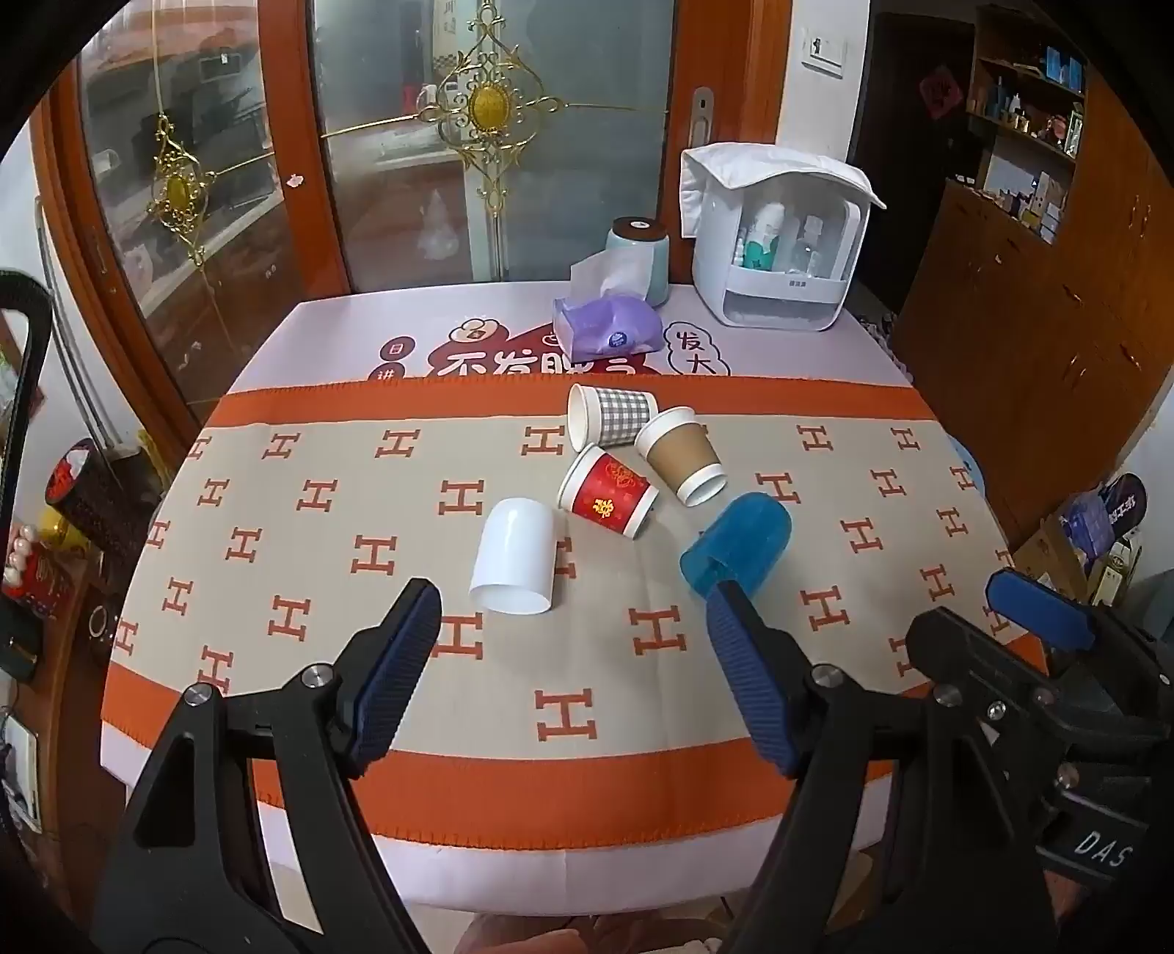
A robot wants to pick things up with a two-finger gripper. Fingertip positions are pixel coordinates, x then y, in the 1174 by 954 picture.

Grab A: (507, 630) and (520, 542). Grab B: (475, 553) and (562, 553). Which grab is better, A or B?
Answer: B

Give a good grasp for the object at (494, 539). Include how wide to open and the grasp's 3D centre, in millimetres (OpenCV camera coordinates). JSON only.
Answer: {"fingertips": [[472, 550], [567, 560]], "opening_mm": 89, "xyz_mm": [-52, 86, 407]}

